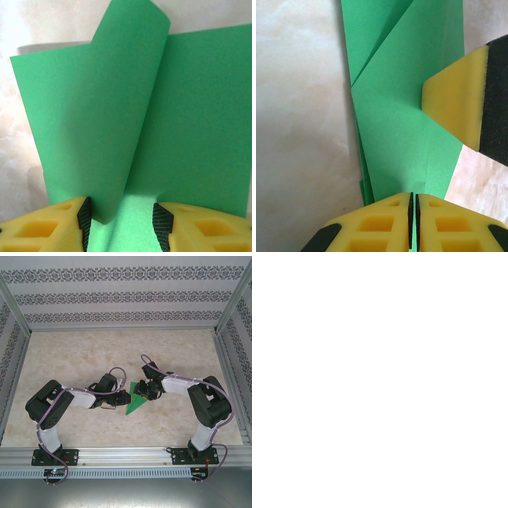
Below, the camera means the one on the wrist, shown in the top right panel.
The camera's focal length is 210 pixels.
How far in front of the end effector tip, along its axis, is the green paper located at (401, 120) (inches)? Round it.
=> 1 inch.
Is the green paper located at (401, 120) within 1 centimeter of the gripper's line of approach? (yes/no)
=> No.
